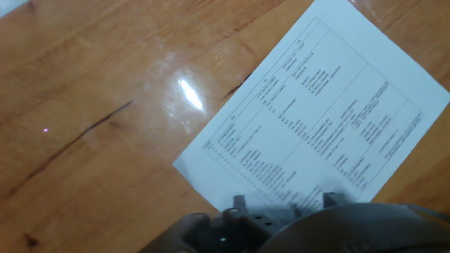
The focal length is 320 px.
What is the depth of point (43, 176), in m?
0.36
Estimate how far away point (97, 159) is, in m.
0.37
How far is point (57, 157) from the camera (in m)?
0.37
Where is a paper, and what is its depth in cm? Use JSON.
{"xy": [320, 125], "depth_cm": 39.0}
